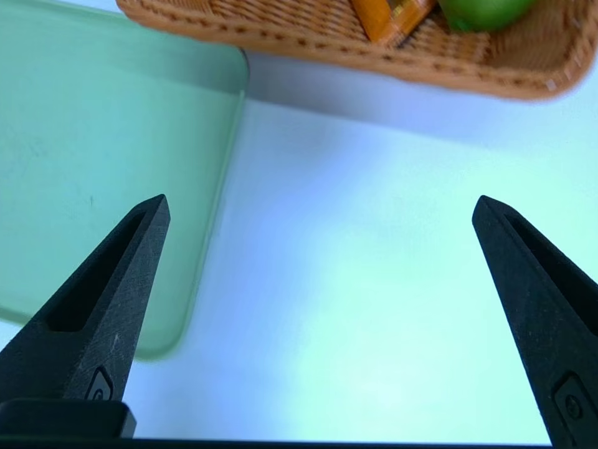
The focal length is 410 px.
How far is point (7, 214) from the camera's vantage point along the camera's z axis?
0.337 metres

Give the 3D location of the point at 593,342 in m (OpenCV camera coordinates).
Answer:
(0.052, 0.021, 0.073)

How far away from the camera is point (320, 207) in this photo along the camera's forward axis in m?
0.327

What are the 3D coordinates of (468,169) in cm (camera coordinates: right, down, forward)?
(13.4, -4.3, 32.4)

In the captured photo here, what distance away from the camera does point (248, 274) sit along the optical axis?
1.075ft

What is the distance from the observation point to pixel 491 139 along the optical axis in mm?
324

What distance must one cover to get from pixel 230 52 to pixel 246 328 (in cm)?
22.7

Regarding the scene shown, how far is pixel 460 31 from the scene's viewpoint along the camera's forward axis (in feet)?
1.054

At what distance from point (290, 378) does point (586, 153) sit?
0.292 meters

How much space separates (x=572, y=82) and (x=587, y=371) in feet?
0.708

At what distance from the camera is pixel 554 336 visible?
8.1 centimetres

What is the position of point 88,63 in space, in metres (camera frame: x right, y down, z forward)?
(-0.180, -0.138, 0.338)

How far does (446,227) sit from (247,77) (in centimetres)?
20.1

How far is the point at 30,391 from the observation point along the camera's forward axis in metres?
0.060

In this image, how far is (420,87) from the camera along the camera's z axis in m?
0.328

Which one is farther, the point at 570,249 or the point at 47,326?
the point at 570,249

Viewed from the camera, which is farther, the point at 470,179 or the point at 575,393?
the point at 470,179

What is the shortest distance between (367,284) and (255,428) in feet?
0.483

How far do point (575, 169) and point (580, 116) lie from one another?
0.042 meters

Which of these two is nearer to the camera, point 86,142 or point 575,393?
point 575,393

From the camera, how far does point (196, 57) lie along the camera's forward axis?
334 mm
